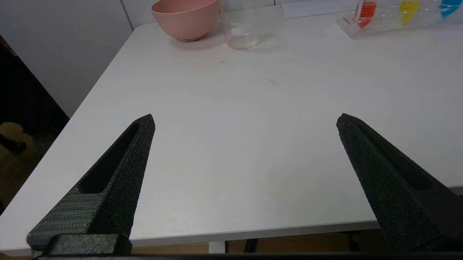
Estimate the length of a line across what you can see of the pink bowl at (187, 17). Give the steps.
Actual size ≈ 12.2 cm
Opposite edges: (156, 20), (216, 20)
Size in the image = 216 - 156 = 60 px
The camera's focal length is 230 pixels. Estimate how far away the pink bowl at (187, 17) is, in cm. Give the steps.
Depth = focal length · actual size / size in the image = 230 · 12.2 / 60 = 46.8 cm
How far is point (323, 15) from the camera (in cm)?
49.9
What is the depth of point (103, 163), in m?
0.084
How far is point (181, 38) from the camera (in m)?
0.503
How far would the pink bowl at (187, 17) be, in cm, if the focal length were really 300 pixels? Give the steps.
Depth = focal length · actual size / size in the image = 300 · 12.2 / 60 = 61.0 cm
